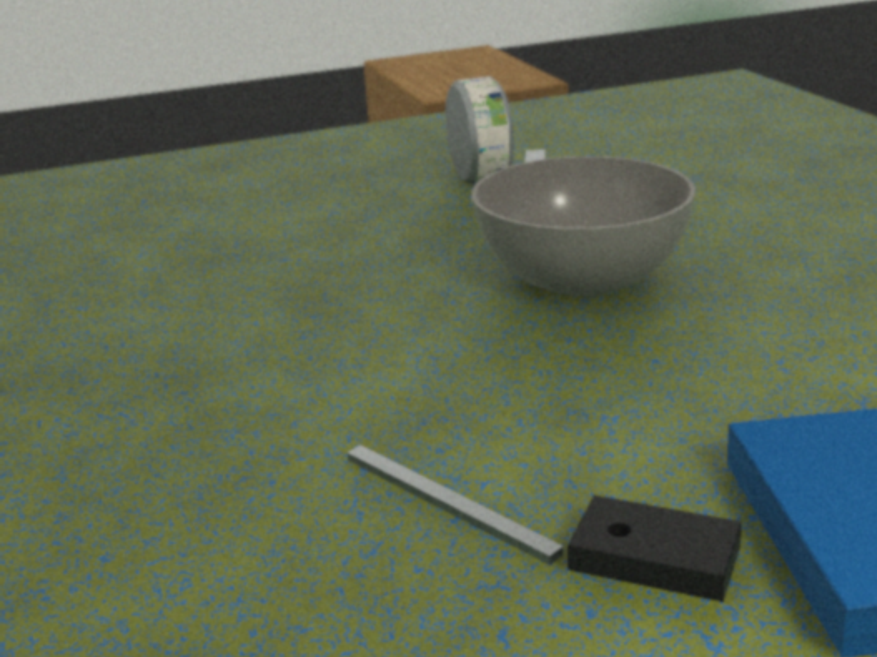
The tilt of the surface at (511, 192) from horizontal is 75°.
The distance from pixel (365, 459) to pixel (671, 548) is 16.1 centimeters.
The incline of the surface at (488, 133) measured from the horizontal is 78°.
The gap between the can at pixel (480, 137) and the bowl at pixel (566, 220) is 11.0 centimeters.
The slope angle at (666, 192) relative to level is 76°.
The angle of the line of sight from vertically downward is 64°.
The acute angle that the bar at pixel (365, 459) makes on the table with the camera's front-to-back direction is 44°.
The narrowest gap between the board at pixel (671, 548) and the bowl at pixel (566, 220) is 20.6 centimeters.
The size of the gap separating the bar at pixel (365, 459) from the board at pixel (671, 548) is 0.5 centimeters.
